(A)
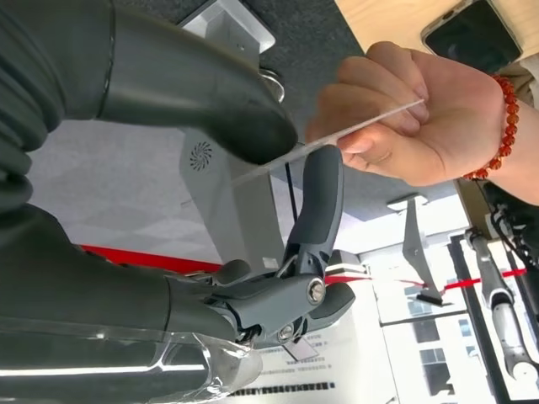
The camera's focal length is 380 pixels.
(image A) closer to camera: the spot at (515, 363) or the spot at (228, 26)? spot at (228, 26)
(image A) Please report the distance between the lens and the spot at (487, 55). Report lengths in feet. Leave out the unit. 1.4
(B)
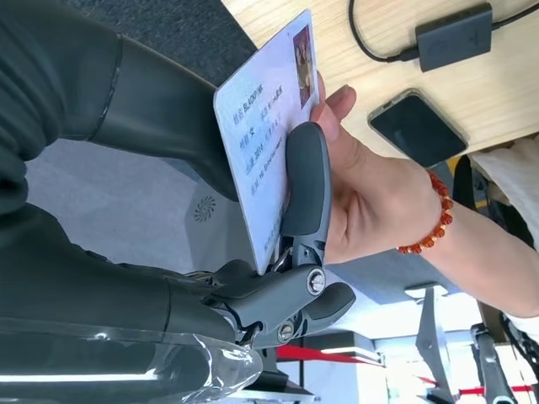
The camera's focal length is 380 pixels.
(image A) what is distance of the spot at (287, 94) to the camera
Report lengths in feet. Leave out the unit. 5.5
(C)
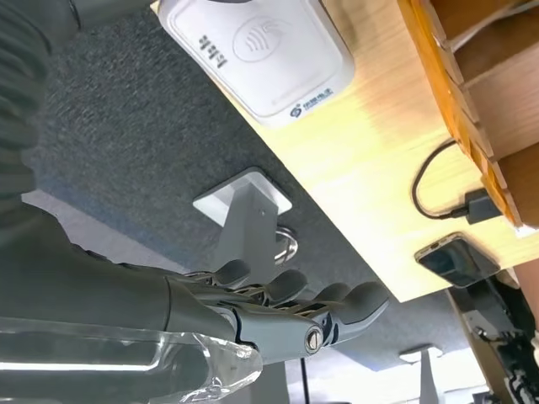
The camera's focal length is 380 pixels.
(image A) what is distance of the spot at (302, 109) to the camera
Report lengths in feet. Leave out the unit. 5.9
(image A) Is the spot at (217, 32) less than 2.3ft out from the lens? No.
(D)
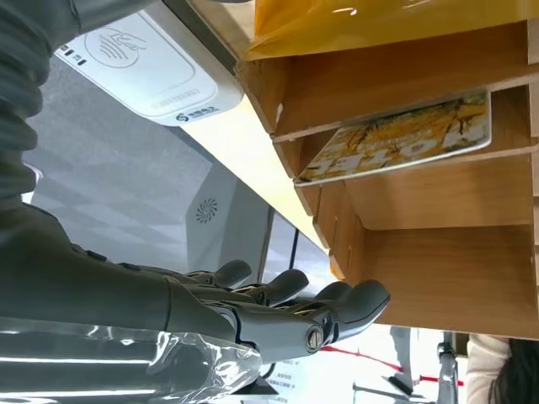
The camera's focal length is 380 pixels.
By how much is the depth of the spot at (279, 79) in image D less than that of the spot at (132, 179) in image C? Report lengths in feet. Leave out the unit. 4.1
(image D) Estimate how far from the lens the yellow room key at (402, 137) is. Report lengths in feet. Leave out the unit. 0.4
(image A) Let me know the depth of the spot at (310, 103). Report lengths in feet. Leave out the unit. 5.8
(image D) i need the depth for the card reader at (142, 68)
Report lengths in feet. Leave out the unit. 0.7
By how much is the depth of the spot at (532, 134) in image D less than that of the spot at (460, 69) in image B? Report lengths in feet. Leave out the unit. 1.0
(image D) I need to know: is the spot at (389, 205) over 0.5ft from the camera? Yes.
